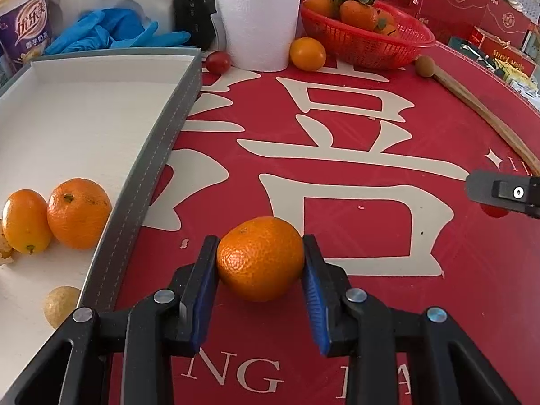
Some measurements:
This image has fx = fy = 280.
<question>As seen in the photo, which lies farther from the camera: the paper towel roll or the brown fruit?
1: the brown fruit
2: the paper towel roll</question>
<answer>1</answer>
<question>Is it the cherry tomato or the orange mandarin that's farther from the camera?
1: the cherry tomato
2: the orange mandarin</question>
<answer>1</answer>
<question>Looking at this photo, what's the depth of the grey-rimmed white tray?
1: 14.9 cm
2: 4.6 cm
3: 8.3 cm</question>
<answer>1</answer>
